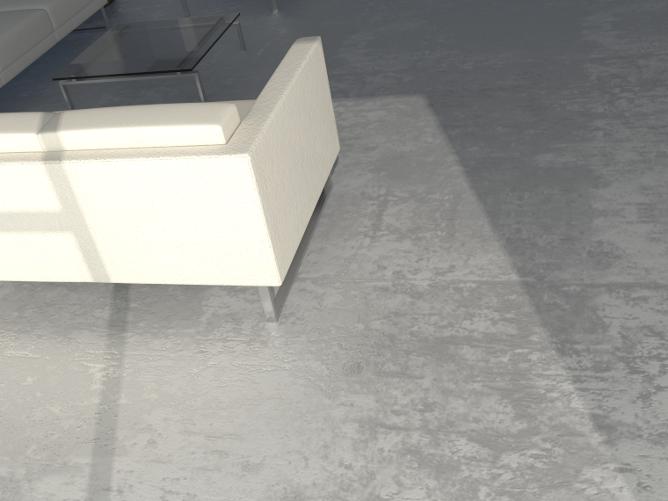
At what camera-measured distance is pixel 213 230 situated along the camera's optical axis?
217 cm

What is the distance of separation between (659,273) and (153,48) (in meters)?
2.77

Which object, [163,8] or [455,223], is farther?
[163,8]

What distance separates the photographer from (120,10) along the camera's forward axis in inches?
208

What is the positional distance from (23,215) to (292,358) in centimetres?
91

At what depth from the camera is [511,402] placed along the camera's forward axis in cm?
197

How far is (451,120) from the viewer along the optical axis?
3223 millimetres

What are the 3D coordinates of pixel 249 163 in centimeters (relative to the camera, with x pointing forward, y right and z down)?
(201, -22, -22)

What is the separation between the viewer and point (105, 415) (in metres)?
2.16

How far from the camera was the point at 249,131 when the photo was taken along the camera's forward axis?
210cm

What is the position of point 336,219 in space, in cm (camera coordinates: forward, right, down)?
(277, 1, -11)

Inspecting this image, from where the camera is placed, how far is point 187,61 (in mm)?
3755

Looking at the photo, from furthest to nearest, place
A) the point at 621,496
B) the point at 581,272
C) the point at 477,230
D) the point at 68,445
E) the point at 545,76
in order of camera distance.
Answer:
the point at 545,76, the point at 477,230, the point at 581,272, the point at 68,445, the point at 621,496

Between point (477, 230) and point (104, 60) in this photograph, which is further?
point (104, 60)

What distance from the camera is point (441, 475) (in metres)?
1.82

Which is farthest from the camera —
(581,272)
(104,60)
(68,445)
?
(104,60)

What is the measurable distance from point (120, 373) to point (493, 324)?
3.58ft

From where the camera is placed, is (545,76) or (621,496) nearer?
(621,496)

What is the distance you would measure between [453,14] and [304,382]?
2725 mm

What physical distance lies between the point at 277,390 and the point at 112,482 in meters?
0.48

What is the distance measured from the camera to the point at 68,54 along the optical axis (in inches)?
186

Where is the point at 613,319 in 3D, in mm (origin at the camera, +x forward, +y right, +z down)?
(2146, 763, 188)

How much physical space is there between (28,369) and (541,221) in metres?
1.69
